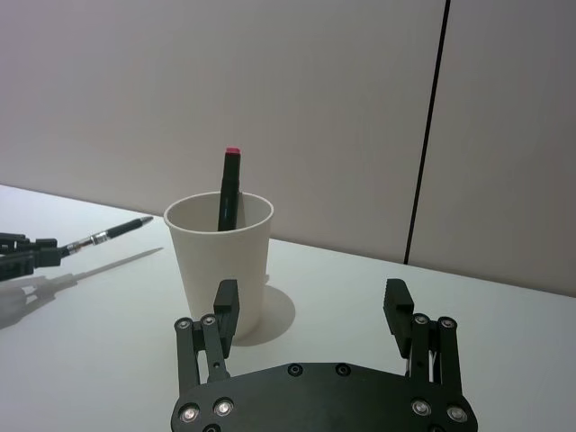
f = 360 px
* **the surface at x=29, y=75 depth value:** 54 centimetres
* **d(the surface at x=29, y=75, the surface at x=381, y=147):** 55 centimetres
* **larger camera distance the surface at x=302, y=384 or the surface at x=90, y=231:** The surface at x=90, y=231
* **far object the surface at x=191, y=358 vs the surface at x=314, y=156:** The surface at x=314, y=156
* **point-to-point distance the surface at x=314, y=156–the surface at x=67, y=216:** 40 centimetres
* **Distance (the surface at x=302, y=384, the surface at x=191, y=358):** 5 centimetres
